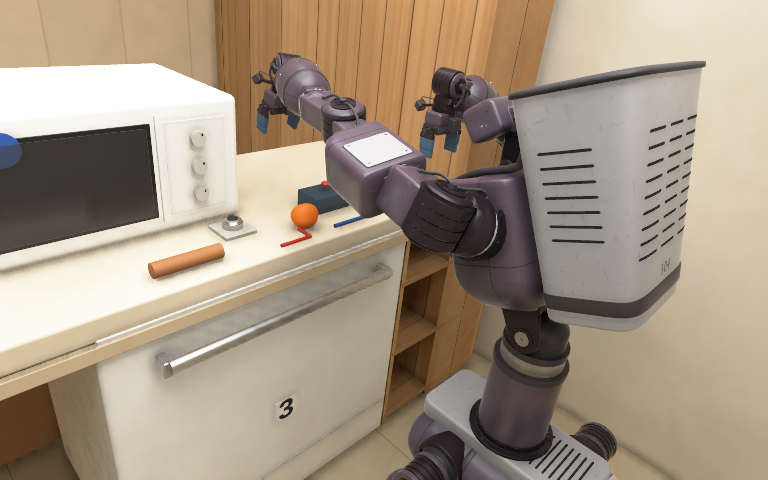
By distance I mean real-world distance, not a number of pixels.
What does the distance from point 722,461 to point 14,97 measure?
226.9 centimetres

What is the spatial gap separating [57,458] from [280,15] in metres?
1.826

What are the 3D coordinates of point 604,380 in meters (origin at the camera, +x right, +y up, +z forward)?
(0.845, -0.538, 1.967)

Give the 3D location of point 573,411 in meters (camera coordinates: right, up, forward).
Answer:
(0.776, -0.703, 2.104)

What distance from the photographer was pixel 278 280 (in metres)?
1.243

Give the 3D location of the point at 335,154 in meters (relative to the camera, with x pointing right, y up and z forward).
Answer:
(-0.091, 0.161, 0.964)

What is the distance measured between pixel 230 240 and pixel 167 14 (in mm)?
1596

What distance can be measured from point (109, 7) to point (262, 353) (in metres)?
1.735

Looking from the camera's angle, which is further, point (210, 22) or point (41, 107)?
point (210, 22)

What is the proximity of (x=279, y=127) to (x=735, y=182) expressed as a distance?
5.770ft

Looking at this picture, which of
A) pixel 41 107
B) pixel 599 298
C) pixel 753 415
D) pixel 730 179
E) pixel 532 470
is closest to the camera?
pixel 599 298

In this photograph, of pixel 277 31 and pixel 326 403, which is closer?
pixel 326 403

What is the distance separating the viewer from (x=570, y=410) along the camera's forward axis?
2113mm

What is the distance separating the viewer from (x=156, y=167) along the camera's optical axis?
1.187 m

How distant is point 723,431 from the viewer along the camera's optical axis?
1707 millimetres

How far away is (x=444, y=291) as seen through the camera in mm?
1894

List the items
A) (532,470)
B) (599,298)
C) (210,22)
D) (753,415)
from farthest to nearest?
(210,22), (753,415), (532,470), (599,298)

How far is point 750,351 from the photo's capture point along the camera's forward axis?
1.588 metres

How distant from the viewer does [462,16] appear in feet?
5.034

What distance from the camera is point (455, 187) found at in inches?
34.30

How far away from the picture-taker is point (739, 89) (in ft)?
4.706

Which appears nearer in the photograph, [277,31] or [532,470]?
[532,470]

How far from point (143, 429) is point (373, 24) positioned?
1427 mm
